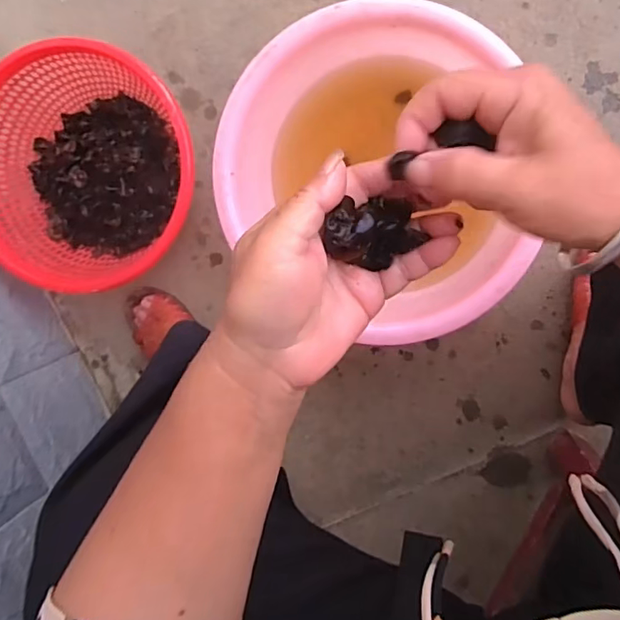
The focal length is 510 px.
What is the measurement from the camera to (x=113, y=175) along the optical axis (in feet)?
2.21

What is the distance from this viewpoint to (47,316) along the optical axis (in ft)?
2.51

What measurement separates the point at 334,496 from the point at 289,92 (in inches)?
21.63

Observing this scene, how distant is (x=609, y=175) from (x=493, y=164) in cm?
4.7

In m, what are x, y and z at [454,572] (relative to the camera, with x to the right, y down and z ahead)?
(0.205, 0.348, 0.740)

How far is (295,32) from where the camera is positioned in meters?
0.52

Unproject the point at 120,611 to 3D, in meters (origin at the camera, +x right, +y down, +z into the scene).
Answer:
(-0.076, 0.123, 0.252)

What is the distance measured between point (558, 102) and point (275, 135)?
1.425 ft

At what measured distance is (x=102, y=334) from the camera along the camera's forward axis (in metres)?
0.81

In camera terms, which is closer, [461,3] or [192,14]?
[461,3]

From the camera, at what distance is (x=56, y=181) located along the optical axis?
0.71 m

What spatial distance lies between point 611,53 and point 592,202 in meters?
0.53

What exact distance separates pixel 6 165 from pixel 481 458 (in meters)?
0.74

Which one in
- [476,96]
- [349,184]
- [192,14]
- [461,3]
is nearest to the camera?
[476,96]

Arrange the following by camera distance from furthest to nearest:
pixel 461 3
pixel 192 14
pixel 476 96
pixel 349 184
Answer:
pixel 192 14 > pixel 461 3 > pixel 349 184 > pixel 476 96

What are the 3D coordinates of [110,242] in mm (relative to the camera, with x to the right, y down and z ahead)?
(-259, -98, 715)

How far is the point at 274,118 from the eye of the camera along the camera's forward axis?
567 millimetres

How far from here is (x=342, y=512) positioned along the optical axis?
2.550 feet

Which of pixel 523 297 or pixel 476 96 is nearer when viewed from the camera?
pixel 476 96

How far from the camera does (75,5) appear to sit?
0.70 metres

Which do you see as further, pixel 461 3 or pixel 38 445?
pixel 38 445

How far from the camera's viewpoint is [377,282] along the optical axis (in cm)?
27.4

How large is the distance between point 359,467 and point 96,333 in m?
0.42
